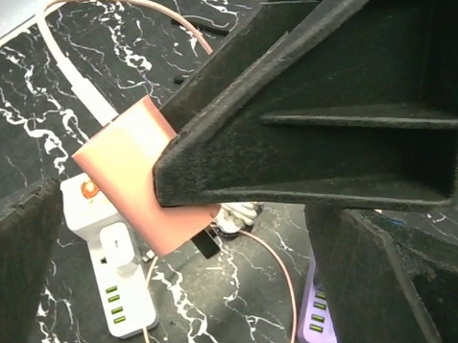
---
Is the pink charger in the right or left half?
left
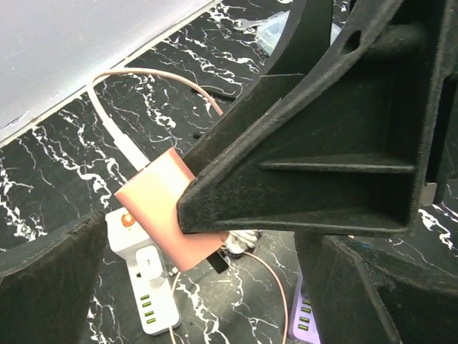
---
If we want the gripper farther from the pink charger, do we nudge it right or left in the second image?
right
